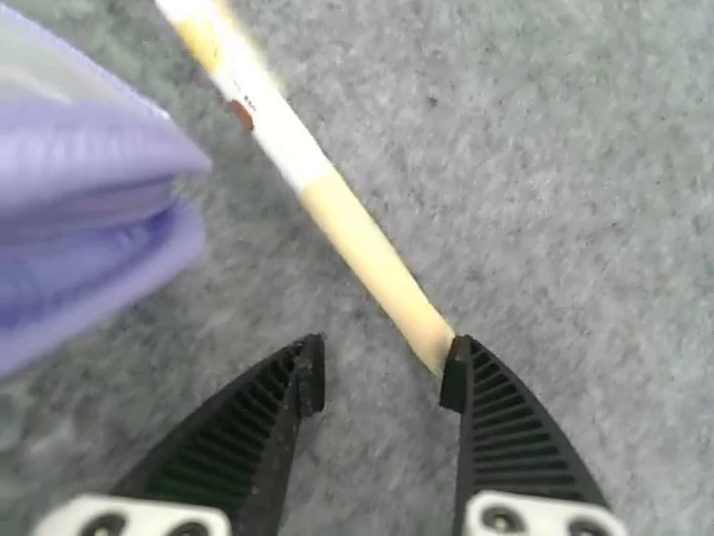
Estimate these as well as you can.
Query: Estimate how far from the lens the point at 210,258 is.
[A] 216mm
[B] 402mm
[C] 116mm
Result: C
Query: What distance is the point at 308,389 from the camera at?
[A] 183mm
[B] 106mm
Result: B
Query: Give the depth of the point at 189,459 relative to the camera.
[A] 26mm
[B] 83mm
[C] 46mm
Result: B
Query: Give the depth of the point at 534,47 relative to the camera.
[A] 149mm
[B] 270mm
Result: A
